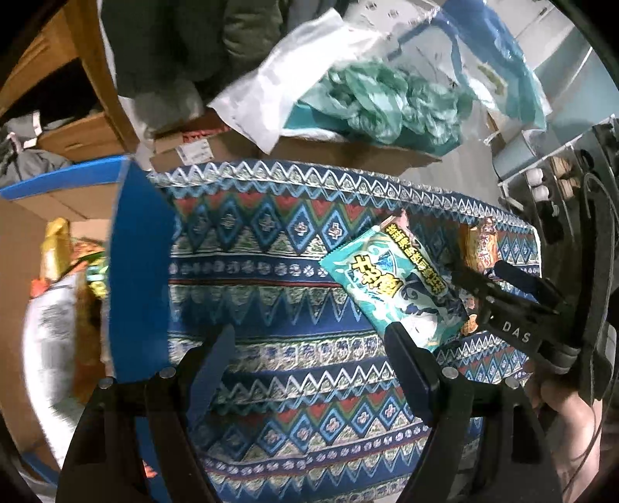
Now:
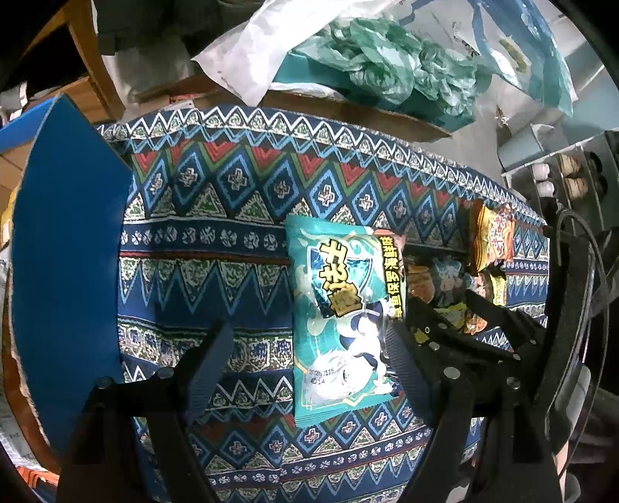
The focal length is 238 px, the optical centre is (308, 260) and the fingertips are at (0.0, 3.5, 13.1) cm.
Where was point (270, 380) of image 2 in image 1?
[299, 377]
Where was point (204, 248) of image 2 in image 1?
[246, 276]
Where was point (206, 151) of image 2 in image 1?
[240, 200]
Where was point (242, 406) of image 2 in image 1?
[276, 399]
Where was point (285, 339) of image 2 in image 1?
[309, 344]
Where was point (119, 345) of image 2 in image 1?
[170, 356]
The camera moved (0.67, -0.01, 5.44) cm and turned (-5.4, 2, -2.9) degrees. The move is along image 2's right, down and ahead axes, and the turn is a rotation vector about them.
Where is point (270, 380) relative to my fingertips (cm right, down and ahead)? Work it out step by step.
Match in image 1: (299, 377)
Lens distortion: noticeable, but triangulation still works here
With the camera's turn undone = (299, 377) rotated by (5.4, -2, 2.9) degrees = (286, 350)
Shift in y = 350 - 380 = -30 px
Pixels from centre = 350 - 260 = 90 px
Depth = (focal length * move down - pixels from centre * move ahead) / shift = (238 * (-0.01) - 90 * 5.44) / (-30) = (-2.38 - 489.6) / (-30) = -491.98 / (-30) = 16.4 cm
Right of the camera: about -2.9 cm
Down from the camera: about 9.2 cm
Offset = (right, down, depth) - fingertips = (-2.9, 9.2, 16.4) - (0.0, 3.5, 13.1) = (-2.9, 5.7, 3.3) cm
Between the fingers? no
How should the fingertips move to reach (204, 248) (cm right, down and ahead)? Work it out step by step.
Match in image 1: (246, 276)
Lens distortion: too large to triangulate
Estimated depth: about 14.5 cm
Right of the camera: about -6.7 cm
Down from the camera: about -0.8 cm
Offset = (right, down, depth) - fingertips = (-6.7, -0.8, 14.5) - (0.0, 3.5, 13.1) = (-6.7, -4.3, 1.4) cm
Between the fingers? no
